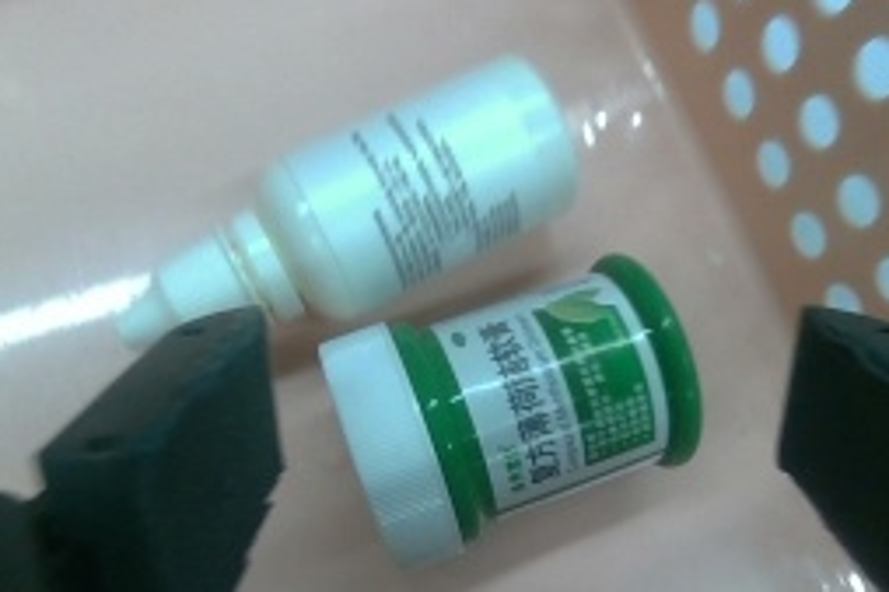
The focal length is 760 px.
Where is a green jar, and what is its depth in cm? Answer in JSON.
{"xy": [512, 401], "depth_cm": 11.8}
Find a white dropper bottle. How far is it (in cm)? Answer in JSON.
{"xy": [404, 194], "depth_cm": 12.6}
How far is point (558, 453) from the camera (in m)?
0.12
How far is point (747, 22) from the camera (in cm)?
13.5
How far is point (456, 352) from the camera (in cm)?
12.1
